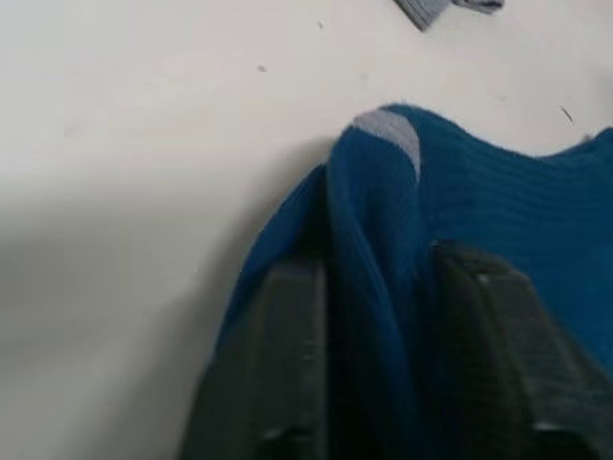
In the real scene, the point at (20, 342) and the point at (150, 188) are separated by 3.3 centimeters, point to point.
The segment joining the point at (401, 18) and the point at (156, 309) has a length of 12.8 centimeters.
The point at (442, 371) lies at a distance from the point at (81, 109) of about 7.8 centimeters.
